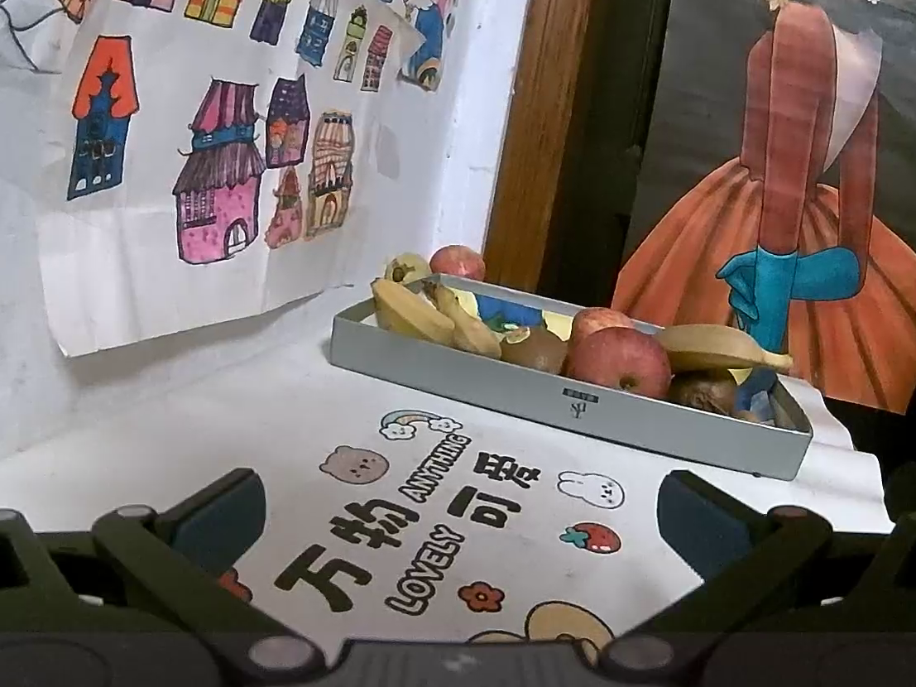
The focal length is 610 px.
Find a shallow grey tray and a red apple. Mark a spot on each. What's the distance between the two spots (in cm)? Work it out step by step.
Shallow grey tray: pixel (362, 347), depth ≈ 43.4 cm
Red apple: pixel (623, 358), depth ≈ 39.5 cm
Difference across the image ≈ 17.8 cm
Depth difference = 43.4 - 39.5 = 3.9 cm
Total distance = sqrt(difference across the image^2 + depth difference^2) = sqrt(17.8^2 + 3.9^2) = 18.2 cm
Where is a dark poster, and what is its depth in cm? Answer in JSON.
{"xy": [808, 168], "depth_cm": 84.5}
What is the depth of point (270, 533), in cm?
23.9
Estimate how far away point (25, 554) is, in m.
0.067
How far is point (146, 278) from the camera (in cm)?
29.6
